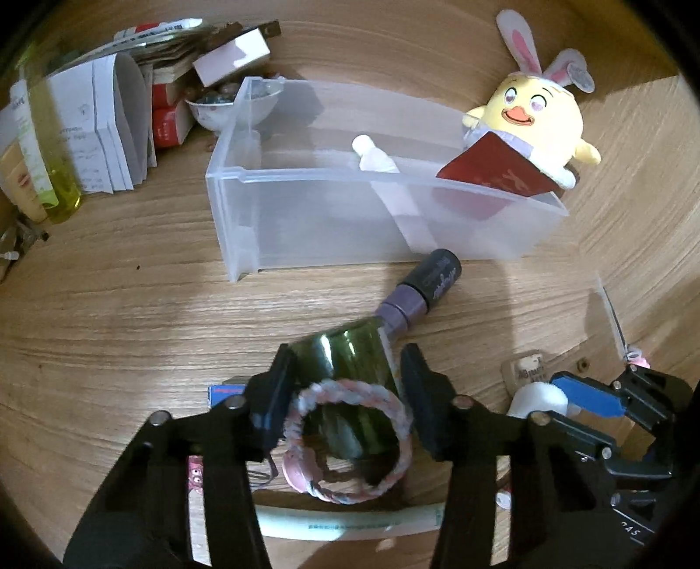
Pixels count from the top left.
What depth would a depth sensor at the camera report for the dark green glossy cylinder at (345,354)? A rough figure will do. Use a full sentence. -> The dark green glossy cylinder at (345,354) is at a depth of 4 in.
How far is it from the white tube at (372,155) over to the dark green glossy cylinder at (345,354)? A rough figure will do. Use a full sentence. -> The distance from the white tube at (372,155) to the dark green glossy cylinder at (345,354) is 8 in.
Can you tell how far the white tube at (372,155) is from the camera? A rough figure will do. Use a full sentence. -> Measured from the camera, the white tube at (372,155) is 9 in away.
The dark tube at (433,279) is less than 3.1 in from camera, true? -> no
